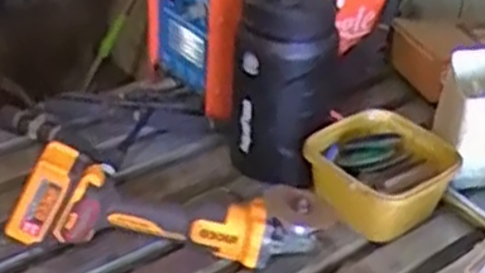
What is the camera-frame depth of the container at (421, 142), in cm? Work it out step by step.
Edge pixels: (313, 133), (431, 214)
True span across the line of sight ≈ 19.3 cm
Apparent span = √((431 − 313)² + (214 − 133)²) = 143 px
Focal length ≈ 860 px
Distance from the camera = focal length × true span / apparent span = 860 × 19.3 / 143 = 116.1 cm
